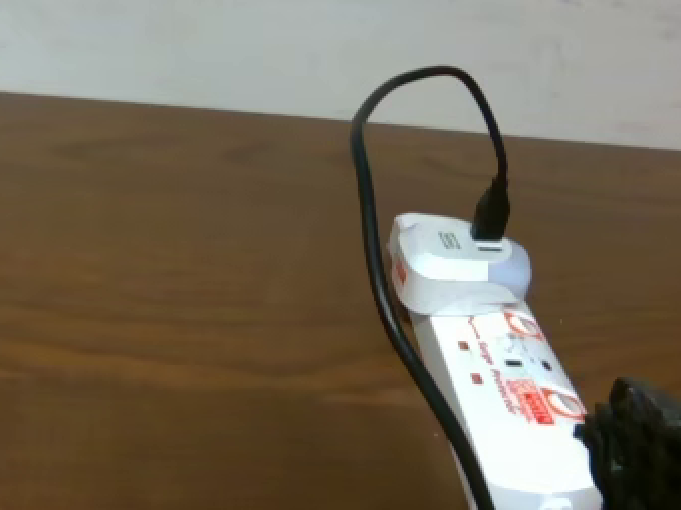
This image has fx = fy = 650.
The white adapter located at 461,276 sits 27 centimeters from the gripper's fingertips.
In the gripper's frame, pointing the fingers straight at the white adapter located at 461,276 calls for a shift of 10 centimeters to the right and 10 centimeters down.
